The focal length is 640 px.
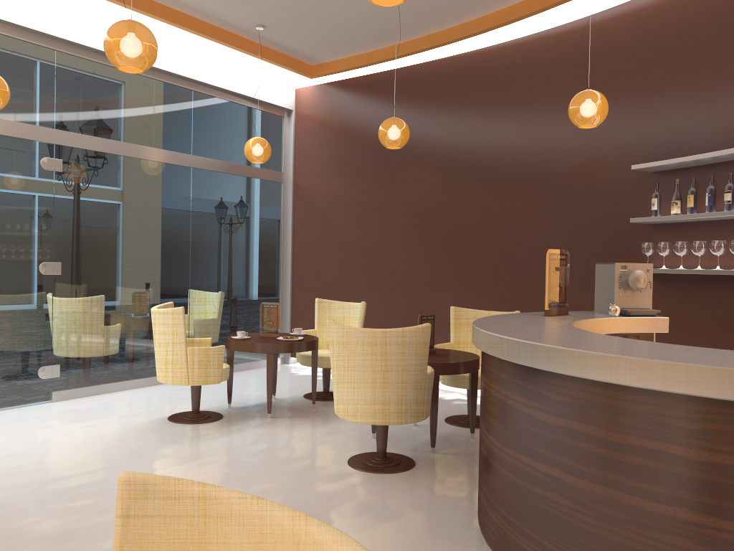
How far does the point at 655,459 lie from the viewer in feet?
6.98

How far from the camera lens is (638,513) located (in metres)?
2.17

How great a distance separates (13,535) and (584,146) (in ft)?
17.8

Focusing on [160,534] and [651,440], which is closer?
[160,534]

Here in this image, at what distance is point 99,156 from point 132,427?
9.44 feet

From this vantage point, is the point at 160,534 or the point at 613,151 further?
the point at 613,151

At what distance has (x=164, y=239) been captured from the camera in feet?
23.6

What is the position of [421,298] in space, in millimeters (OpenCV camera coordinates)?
(649, 276, 7522)

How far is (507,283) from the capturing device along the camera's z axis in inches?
265

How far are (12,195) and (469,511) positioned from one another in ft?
16.0

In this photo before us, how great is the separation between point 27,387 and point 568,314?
4.94 m

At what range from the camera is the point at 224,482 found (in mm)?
4022

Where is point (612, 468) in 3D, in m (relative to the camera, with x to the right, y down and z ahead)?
(0.87, 0.68, 2.24)

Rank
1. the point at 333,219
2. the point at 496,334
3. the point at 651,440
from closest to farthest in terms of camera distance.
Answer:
the point at 651,440 < the point at 496,334 < the point at 333,219

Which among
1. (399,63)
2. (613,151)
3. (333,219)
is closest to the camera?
(613,151)

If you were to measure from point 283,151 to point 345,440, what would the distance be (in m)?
4.83

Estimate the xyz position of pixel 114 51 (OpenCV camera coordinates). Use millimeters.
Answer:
(-1425, -1263, 3585)

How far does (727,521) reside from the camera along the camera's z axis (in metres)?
1.98

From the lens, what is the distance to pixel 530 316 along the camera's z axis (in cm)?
384

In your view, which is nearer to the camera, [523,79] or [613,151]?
[613,151]

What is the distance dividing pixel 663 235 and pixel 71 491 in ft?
15.9

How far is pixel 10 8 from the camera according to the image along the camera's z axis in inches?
224

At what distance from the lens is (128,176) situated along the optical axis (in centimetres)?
679
